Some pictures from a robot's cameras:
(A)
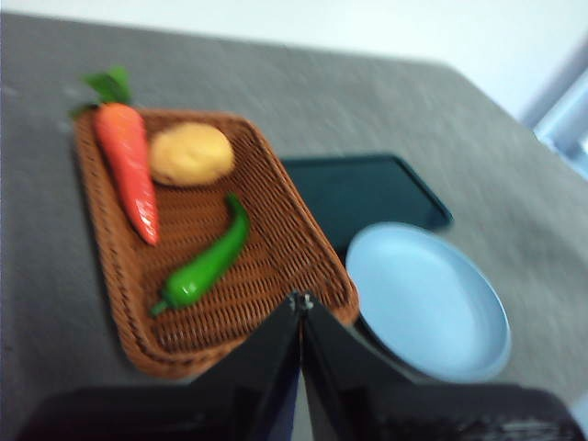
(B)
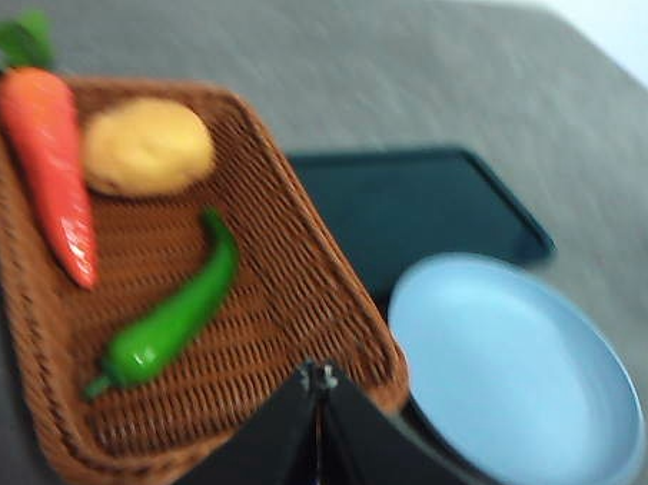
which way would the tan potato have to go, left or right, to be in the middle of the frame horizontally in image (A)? right
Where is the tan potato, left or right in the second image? left
